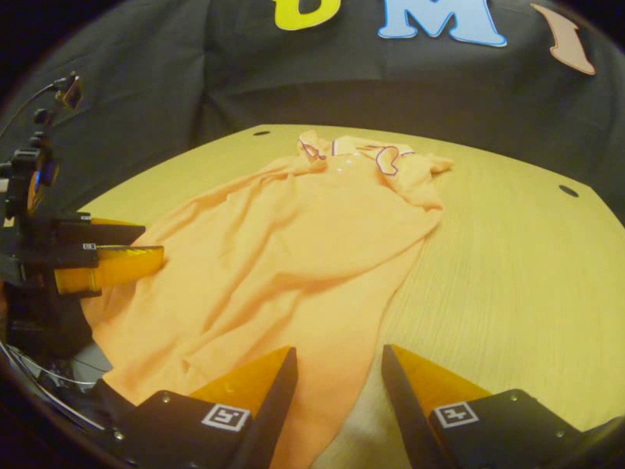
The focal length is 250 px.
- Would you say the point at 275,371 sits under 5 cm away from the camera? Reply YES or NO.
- NO
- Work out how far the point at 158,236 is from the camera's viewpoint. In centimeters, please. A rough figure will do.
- Its depth is about 27 cm.
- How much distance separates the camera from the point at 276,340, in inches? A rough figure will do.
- Its depth is about 6 in.
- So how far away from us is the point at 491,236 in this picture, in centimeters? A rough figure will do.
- Its depth is about 23 cm.
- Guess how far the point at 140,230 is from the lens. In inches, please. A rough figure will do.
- I'd say 11 in.
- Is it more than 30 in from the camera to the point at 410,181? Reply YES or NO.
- NO
